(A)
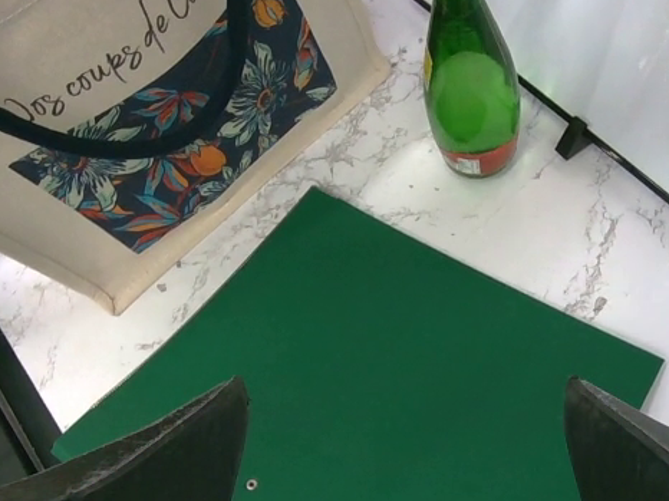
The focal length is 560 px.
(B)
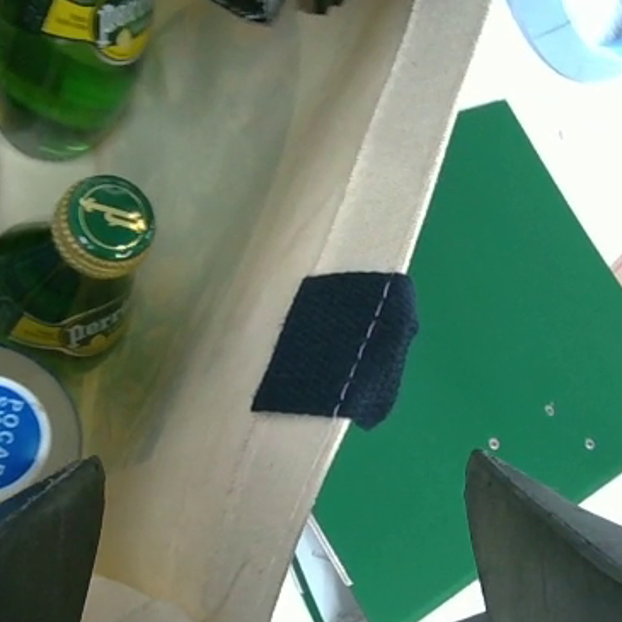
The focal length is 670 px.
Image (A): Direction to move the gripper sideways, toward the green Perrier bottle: right.
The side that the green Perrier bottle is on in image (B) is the left.
